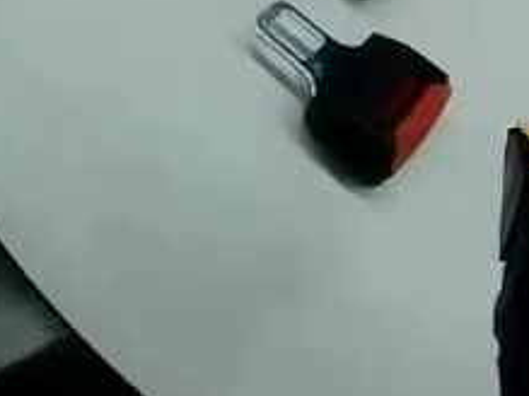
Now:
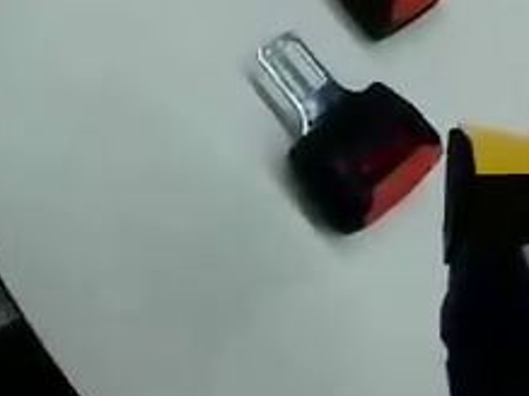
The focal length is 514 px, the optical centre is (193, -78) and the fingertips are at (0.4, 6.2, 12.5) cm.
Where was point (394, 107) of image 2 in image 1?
[396, 54]
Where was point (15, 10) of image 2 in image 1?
[7, 22]
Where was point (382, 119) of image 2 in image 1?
[387, 68]
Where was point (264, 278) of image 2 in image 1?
[302, 240]
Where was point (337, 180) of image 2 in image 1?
[358, 132]
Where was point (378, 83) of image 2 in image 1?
[375, 34]
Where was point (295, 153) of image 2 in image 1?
[309, 114]
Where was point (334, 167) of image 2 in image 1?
[352, 120]
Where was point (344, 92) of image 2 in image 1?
[344, 49]
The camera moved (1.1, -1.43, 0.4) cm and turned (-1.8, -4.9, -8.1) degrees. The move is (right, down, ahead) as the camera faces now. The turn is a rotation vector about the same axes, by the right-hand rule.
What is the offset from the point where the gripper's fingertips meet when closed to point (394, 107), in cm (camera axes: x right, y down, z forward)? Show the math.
Same point in image 1: (396, 54)
Lens distortion: too large to triangulate
Depth ≈ 19.0 cm
Right of the camera ≈ 8.3 cm
Down from the camera ≈ 7.6 cm
Offset = (right, down, depth) − fingertips = (8.3, 7.6, 19.0) − (0.4, 6.2, 12.5) = (7.9, 1.4, 6.5) cm
Between the fingers? no
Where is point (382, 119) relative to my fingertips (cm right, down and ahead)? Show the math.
Same point in image 1: (387, 68)
Lens distortion: too large to triangulate
Depth ≈ 18.6 cm
Right of the camera ≈ 7.6 cm
Down from the camera ≈ 7.9 cm
Offset = (right, down, depth) − fingertips = (7.6, 7.9, 18.6) − (0.4, 6.2, 12.5) = (7.2, 1.7, 6.1) cm
Between the fingers? no
